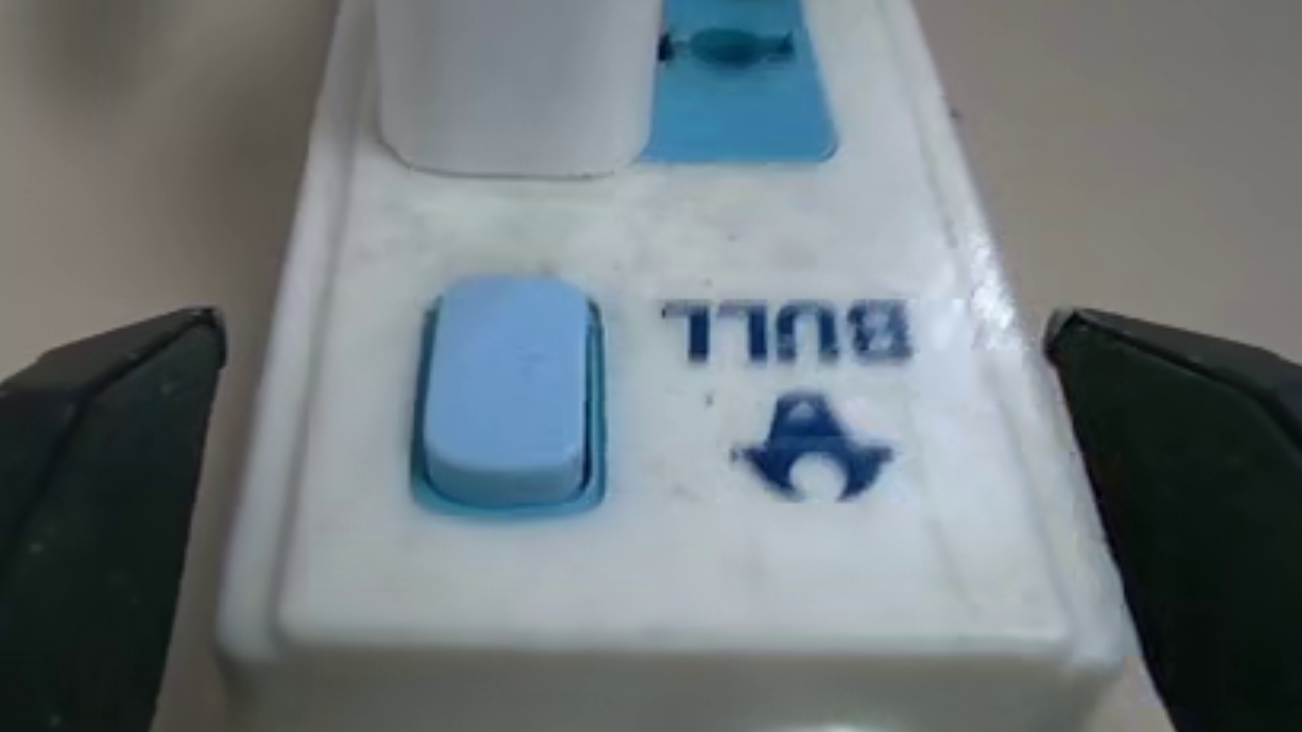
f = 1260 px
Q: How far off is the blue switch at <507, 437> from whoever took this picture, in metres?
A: 0.087 m from the camera.
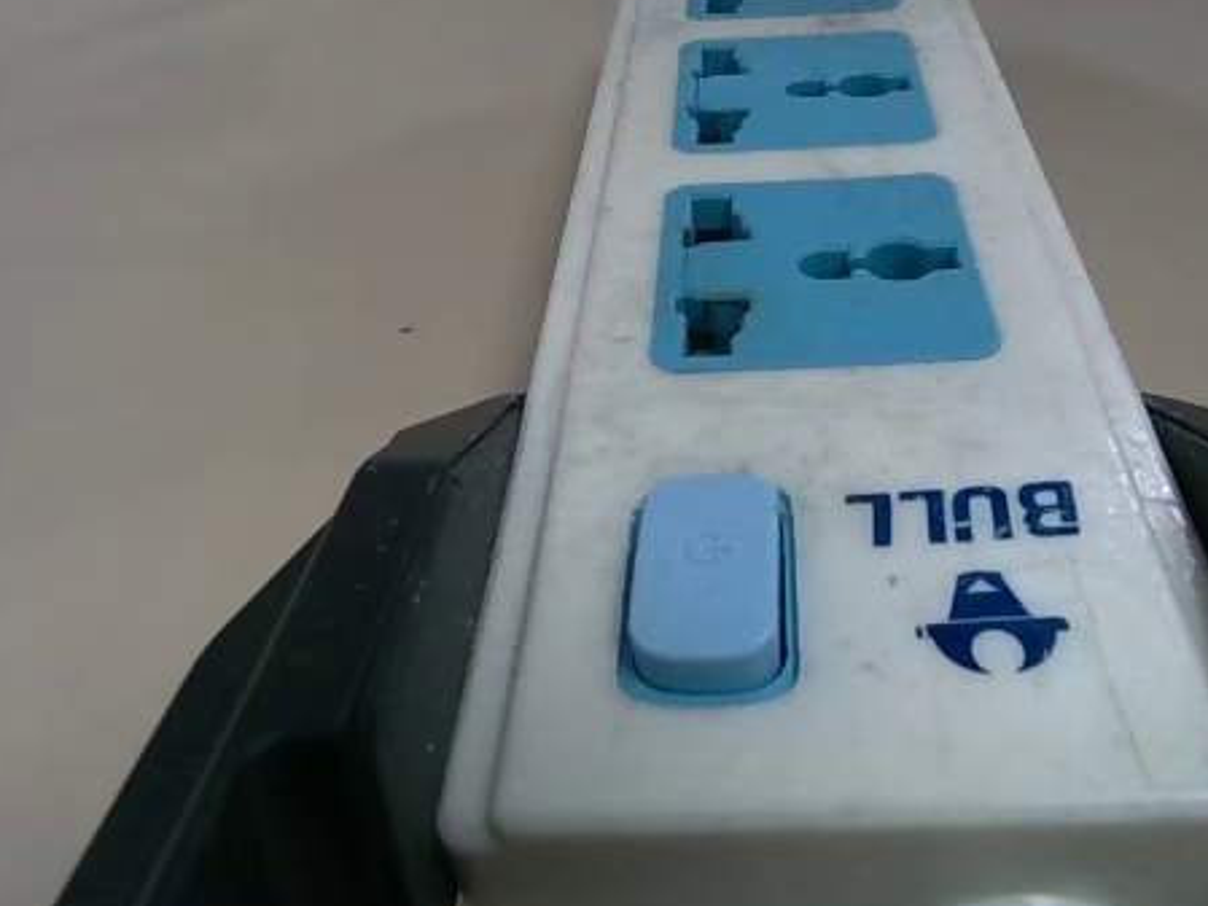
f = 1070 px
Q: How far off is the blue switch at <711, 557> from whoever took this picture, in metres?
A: 0.074 m from the camera.
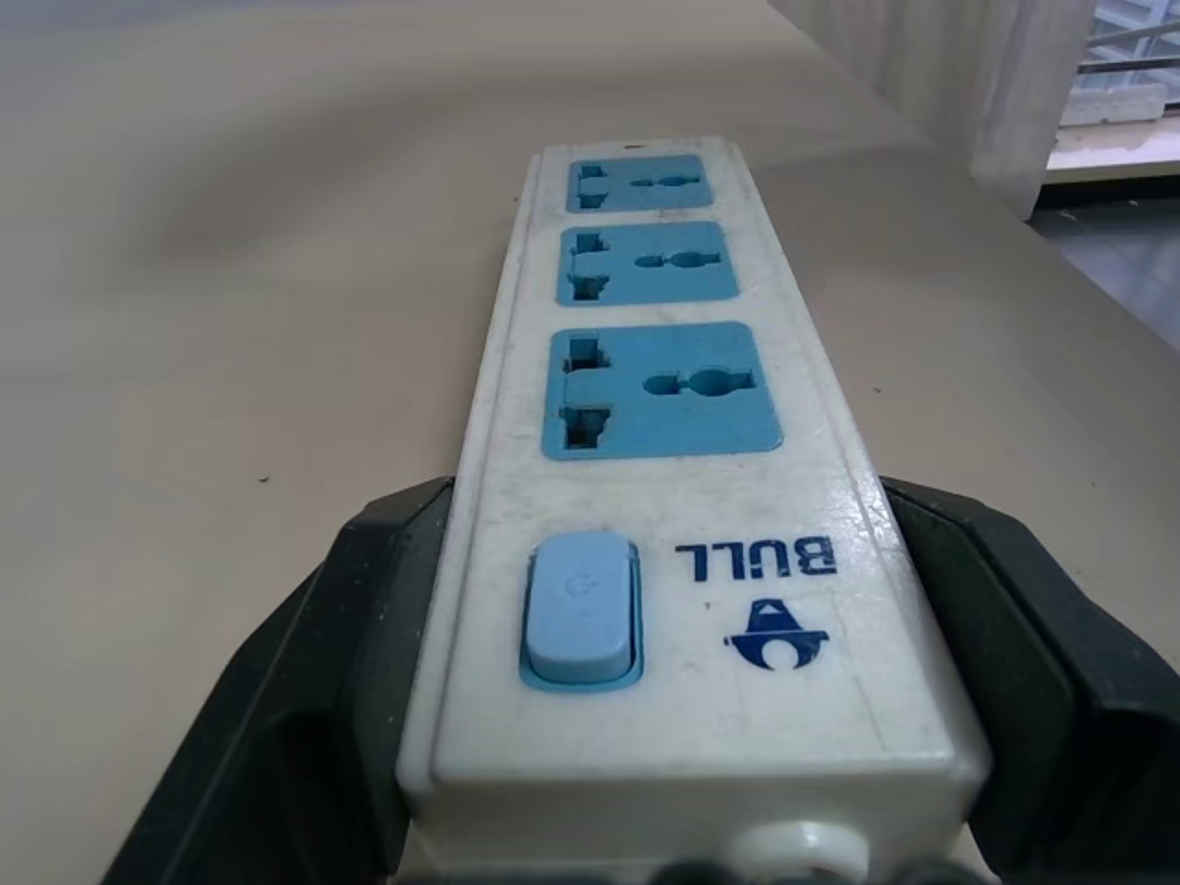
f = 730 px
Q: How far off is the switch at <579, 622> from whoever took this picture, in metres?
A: 0.072 m from the camera.
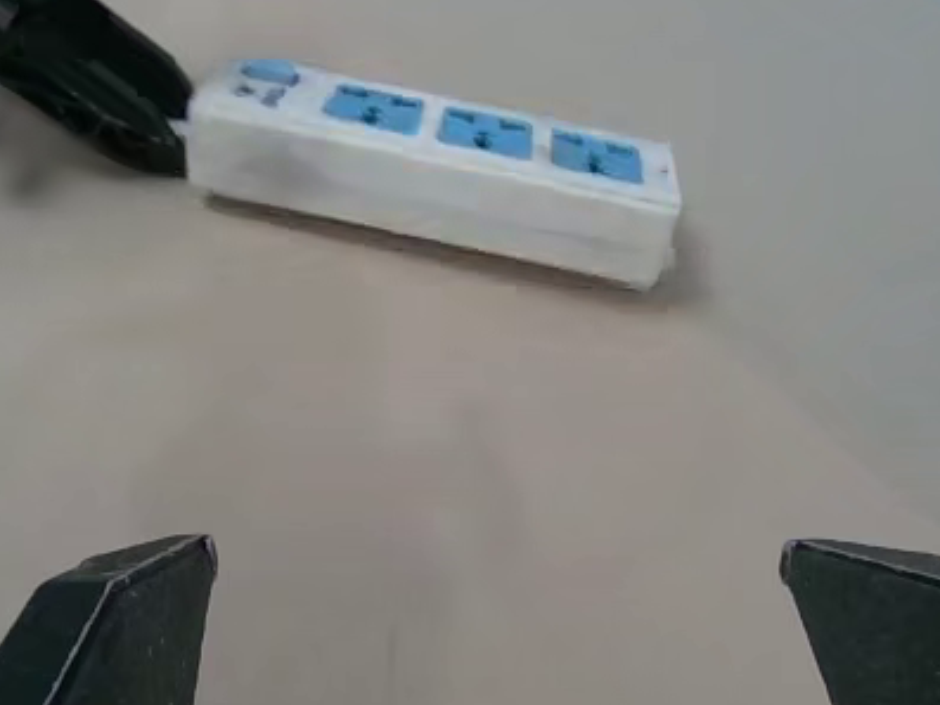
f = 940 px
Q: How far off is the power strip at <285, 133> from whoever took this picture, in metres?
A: 0.332 m from the camera.
